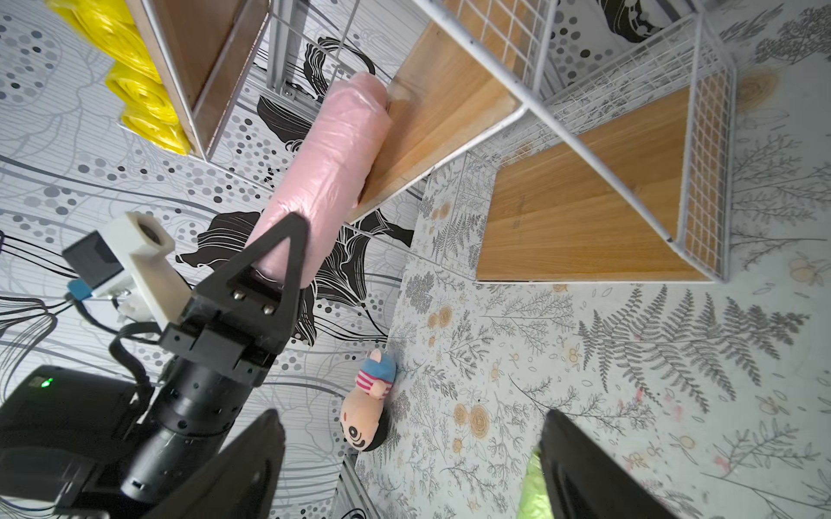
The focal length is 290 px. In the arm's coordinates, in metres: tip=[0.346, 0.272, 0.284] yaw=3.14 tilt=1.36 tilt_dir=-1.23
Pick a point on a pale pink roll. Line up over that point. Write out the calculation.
Pale pink roll: at (321, 186)
Where the gripper would land: (733, 483)
Gap right in the image ≈ -0.068 m
Gap up in the image ≈ 0.166 m
Image right, in the arm's axes = (cos(yaw), sin(yaw)) = (cos(3.14), sin(3.14)) = (-1.000, 0.002)
Image up, in the arm's axes = (-sin(yaw), cos(yaw)) = (-0.002, -1.000)
Move = gap right × image right + gap up × image up = -0.068 × (-1.000, 0.002) + 0.166 × (-0.002, -1.000) = (0.068, -0.166) m
Goal = tip + move = (0.346, 0.272) + (0.068, -0.166) = (0.414, 0.106) m
Length of the move = √(0.068² + (-0.166)²) = 0.179 m
Already lined up (within 0.02 m)? 0.179 ≥ 0.02, so no
